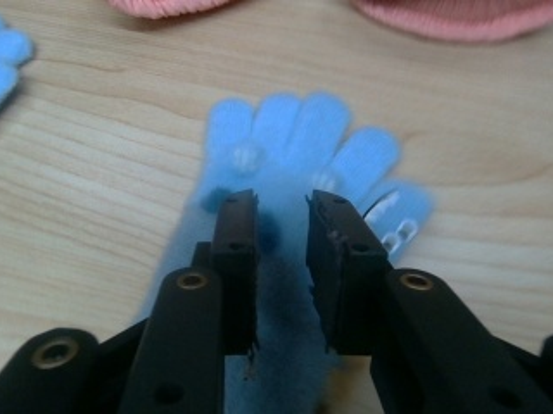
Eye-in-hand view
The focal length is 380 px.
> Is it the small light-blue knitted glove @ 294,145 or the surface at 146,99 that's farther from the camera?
surface at 146,99
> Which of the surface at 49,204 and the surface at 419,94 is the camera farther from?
surface at 419,94
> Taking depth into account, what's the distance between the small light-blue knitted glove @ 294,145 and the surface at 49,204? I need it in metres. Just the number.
0.096
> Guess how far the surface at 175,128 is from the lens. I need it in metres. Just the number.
0.156
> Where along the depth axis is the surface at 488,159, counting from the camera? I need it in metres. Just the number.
0.155
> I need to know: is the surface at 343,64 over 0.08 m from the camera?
yes
